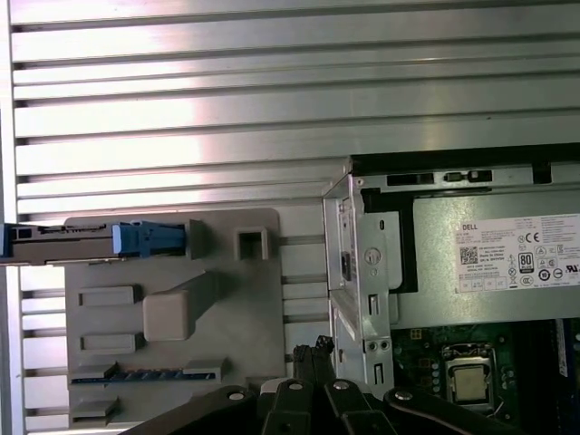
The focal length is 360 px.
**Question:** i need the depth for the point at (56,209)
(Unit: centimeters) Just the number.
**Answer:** 36.8

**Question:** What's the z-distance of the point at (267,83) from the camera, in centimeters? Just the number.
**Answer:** 37.3

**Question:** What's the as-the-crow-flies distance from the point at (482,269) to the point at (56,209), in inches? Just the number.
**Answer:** 15.4

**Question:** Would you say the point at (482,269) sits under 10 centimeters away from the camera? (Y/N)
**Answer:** N

